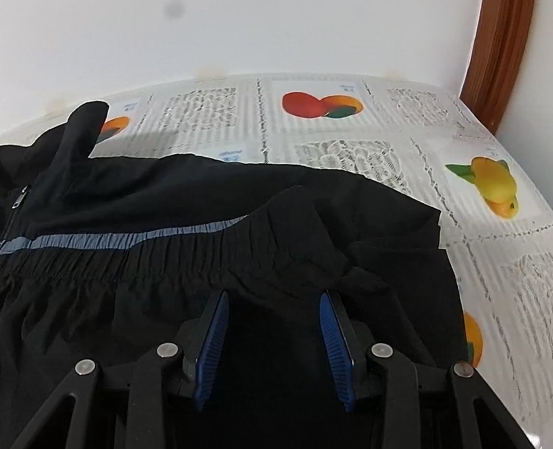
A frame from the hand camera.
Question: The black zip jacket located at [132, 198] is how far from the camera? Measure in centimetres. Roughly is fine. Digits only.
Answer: 16

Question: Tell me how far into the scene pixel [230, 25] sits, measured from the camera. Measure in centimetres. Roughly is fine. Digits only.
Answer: 27

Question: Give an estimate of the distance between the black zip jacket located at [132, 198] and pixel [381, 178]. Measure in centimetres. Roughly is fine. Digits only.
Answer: 17

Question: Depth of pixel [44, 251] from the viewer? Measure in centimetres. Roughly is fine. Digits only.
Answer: 14

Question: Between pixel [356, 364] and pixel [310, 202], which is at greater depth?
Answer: pixel [310, 202]

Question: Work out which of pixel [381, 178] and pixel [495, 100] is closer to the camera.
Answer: pixel [381, 178]

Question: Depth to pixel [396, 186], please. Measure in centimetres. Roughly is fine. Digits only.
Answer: 19

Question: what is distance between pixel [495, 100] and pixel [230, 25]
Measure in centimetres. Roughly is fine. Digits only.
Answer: 38

